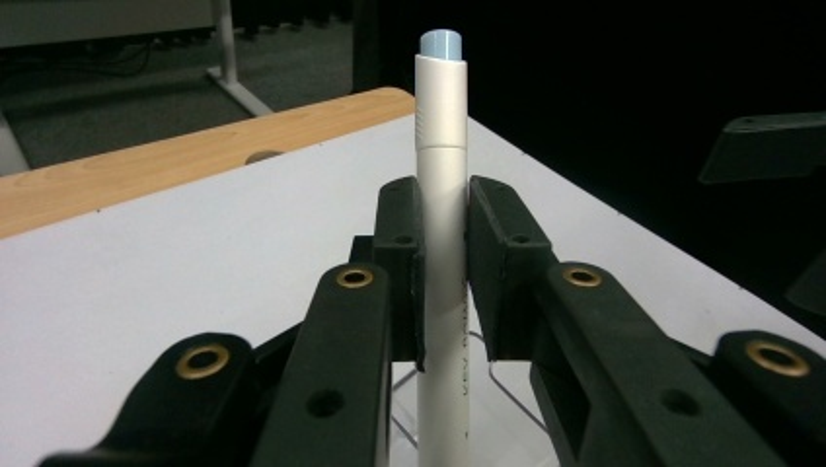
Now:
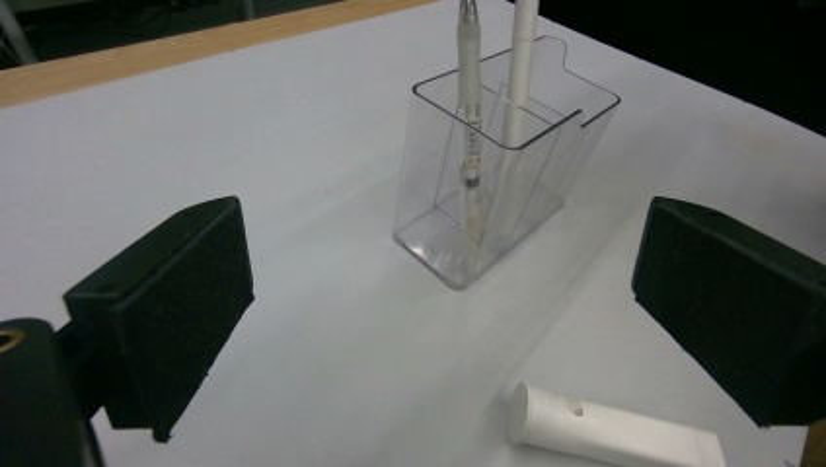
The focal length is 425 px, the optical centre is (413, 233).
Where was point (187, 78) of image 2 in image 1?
[13, 262]
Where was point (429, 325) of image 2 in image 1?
out of view
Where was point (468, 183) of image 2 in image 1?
out of view
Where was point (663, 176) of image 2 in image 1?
hidden
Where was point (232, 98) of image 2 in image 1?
[64, 301]
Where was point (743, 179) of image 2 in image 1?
hidden
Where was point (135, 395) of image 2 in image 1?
on the gripper
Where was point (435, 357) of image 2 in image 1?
out of view
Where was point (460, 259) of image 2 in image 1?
out of view
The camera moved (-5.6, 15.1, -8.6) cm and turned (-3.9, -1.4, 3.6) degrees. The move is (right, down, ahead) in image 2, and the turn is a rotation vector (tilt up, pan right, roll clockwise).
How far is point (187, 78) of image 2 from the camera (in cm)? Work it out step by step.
In image 1: (13, 262)
Lens distortion: small
With the camera's turn undone = (13, 262) rotated by (3.9, 1.4, -3.6) degrees = (35, 257)
Parallax in y = 257 - 78 = 179 px
Pixels from centre = 257 - 233 = 24 px
Depth = (focal length · move down - pixels from centre · move ahead) / parallax = (425 · 15.1 - 24 · (-8.6)) / 179 = (6417.5 - (-206.4)) / 179 = 6623.9 / 179 = 37.0 cm
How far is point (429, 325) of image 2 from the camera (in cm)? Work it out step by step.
In image 1: out of view, so can't triangulate
Depth ≈ 23.0 cm
